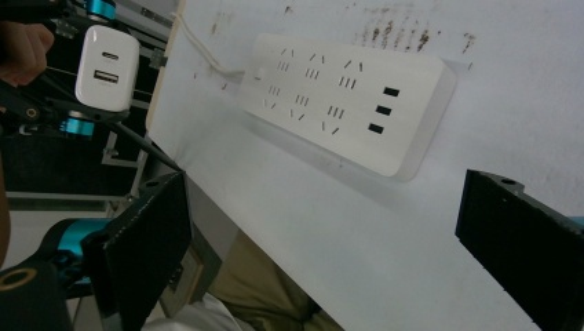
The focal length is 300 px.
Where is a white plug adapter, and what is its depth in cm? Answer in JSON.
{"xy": [110, 55], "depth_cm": 17.3}
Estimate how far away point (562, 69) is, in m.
0.173
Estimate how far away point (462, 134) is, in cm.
20.5
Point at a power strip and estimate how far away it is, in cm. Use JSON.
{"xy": [357, 98], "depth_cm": 23.4}
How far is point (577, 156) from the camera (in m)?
0.164
